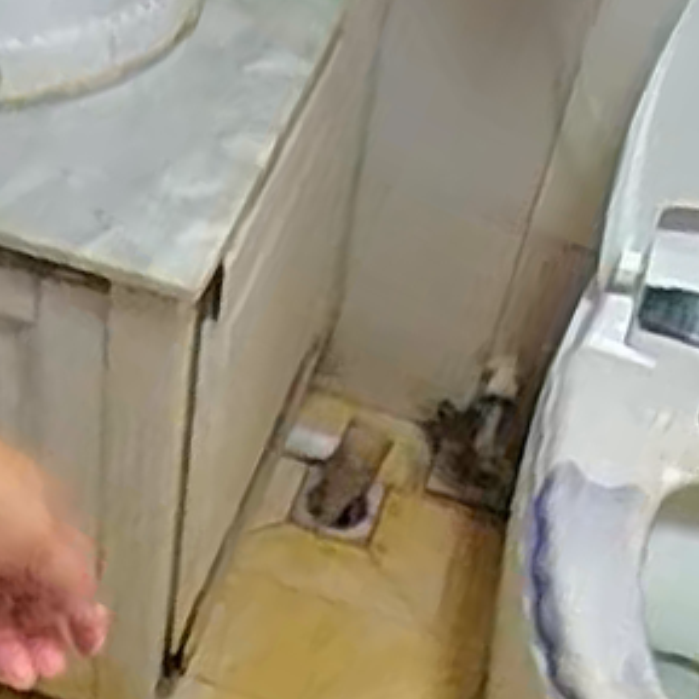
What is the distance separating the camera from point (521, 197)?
166.3 cm

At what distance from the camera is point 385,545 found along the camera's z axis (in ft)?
5.522

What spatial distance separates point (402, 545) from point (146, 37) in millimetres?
780

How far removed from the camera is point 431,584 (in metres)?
1.653

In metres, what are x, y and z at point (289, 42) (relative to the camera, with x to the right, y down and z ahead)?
(-0.052, -0.259, 1.219)

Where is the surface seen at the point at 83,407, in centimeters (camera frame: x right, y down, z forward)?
(-21.1, 4.6, 114.1)

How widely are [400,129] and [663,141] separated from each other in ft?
1.121

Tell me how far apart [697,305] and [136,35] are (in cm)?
56.9

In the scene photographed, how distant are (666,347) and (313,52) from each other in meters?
0.415

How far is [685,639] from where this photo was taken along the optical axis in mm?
1470

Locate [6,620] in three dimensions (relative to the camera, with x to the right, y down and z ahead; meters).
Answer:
(-0.152, 0.120, 0.637)

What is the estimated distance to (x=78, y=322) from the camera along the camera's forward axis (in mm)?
1064

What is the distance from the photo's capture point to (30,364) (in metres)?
1.108

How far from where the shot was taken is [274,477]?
168.9 centimetres

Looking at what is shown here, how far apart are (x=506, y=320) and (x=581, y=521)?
1.718 ft

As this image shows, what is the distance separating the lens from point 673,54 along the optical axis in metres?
1.393

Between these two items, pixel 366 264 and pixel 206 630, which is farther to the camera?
pixel 366 264

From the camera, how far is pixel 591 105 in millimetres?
1549

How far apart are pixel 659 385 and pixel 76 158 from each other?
0.593 meters
